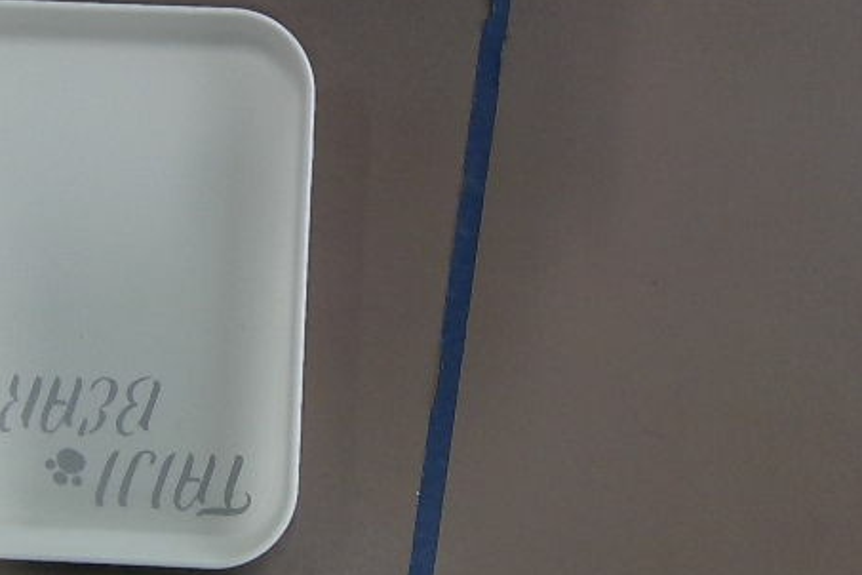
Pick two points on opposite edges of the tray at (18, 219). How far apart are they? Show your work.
Real span ≈ 22.6 cm
Edges: (0, 557), (20, 2)
Apparent span = √((20 - 0)² + (557 - 2)²) = 555 px
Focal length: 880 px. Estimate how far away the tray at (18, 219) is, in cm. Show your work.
Depth = focal length × real span / apparent span = 880 × 22.6 / 555 = 35.8 cm
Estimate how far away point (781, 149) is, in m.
0.36
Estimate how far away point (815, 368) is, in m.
0.36
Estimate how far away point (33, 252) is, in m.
0.36
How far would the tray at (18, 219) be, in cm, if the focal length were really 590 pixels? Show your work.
Depth = focal length × real span / apparent span = 590 × 22.6 / 555 = 24.0 cm
